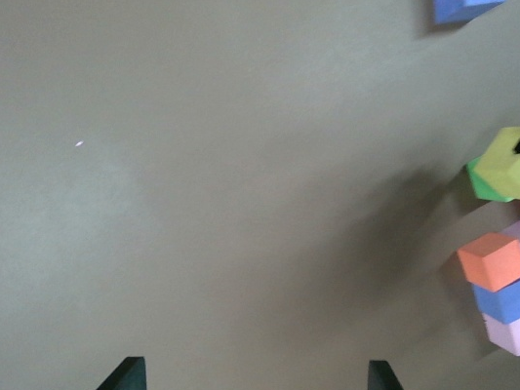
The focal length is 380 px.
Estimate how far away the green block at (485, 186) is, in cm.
55.4
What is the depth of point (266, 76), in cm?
49.8
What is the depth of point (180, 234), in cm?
51.2
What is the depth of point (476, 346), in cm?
63.0
